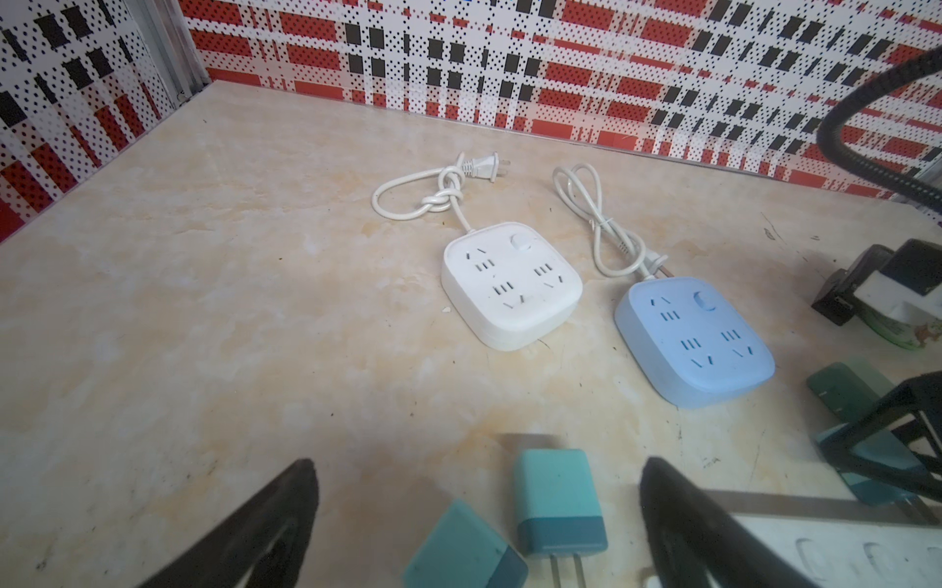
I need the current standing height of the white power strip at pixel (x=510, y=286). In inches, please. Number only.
1.3

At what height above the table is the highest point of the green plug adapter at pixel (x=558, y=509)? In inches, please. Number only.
1.1

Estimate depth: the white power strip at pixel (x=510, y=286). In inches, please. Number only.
10.0

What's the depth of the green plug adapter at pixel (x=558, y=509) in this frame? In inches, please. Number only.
6.7

